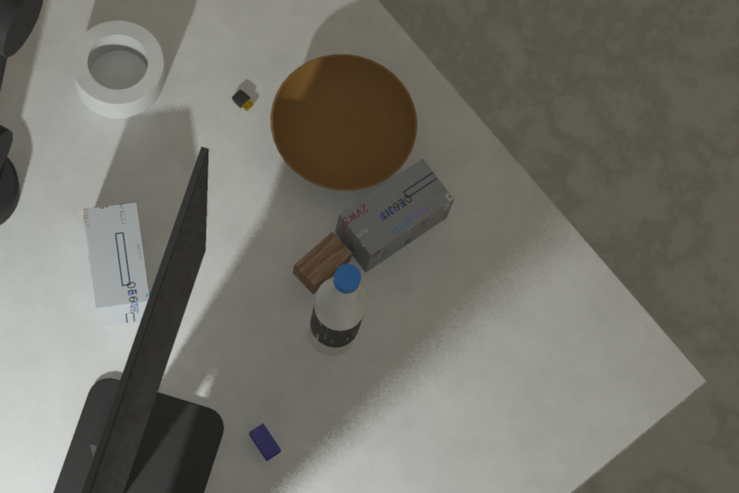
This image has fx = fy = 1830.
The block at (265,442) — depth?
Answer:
2.20 meters.
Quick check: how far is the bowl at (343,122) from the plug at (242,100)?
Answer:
0.13 meters.
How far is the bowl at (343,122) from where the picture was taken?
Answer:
2.35 meters.
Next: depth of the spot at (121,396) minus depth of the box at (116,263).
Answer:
-0.43 meters.
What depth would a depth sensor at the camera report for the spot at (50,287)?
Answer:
2.25 meters.
